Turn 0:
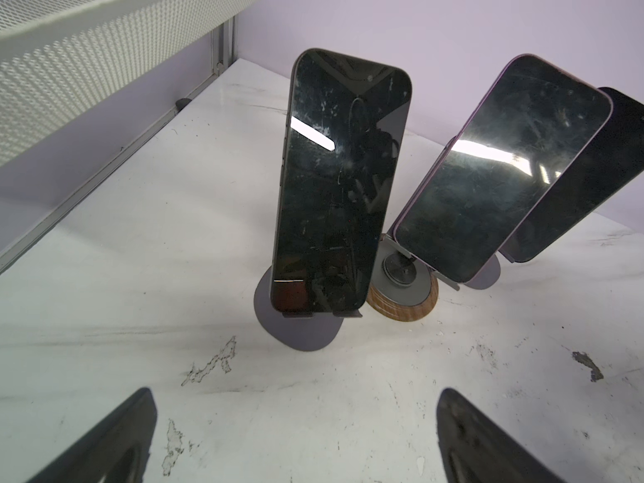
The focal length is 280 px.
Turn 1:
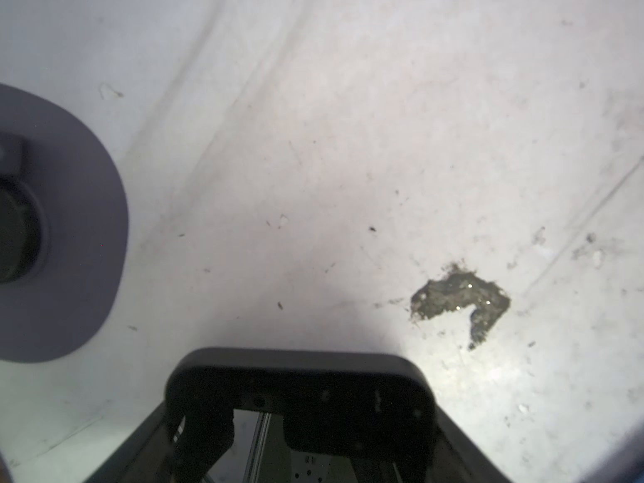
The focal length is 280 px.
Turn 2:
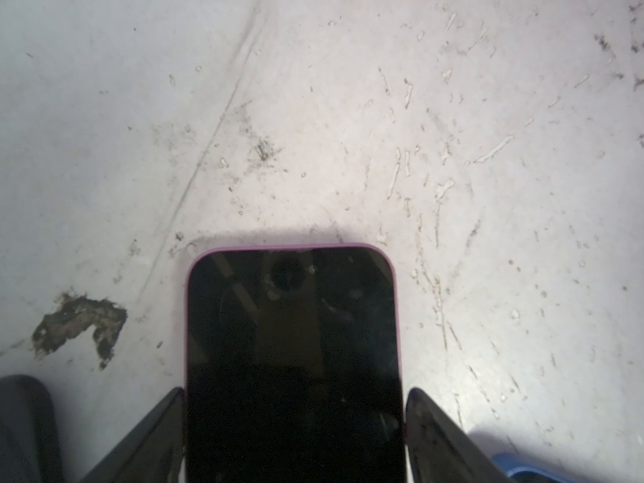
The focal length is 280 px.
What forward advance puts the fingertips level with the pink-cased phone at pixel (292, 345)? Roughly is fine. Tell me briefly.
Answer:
8 mm forward.
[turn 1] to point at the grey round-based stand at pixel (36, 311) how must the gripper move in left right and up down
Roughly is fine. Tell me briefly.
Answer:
86 mm left and 28 mm up, then it's aligned.
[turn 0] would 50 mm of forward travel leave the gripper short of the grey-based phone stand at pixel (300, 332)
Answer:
Yes
